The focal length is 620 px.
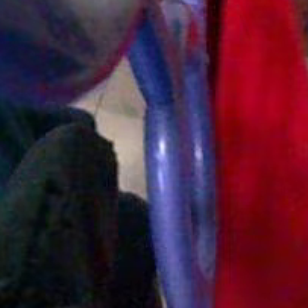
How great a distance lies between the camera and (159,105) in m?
0.08

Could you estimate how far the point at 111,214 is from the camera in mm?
91

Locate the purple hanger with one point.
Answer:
(179, 131)

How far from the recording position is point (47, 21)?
0.184ft

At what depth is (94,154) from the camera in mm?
90

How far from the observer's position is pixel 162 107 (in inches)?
3.07

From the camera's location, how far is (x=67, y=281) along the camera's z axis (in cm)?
7.0
